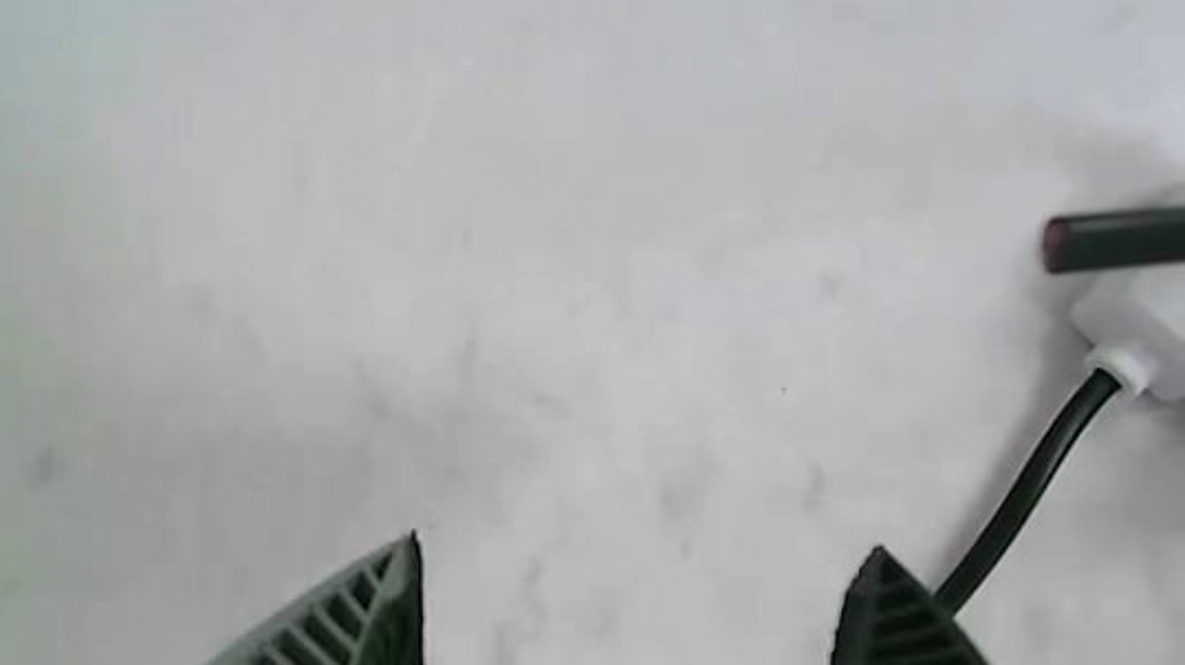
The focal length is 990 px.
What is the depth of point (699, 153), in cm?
22.9
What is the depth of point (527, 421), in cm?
21.0
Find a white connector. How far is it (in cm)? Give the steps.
Pixel: (1128, 311)
Opposite edges: (1127, 271), (1127, 390)
Apparent size = 390 - 271 = 119 px
True size ≈ 2.4 cm
Depth = focal length × true size / apparent size = 990 × 2.4 / 119 = 20.0 cm
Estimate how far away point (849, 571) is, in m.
0.200
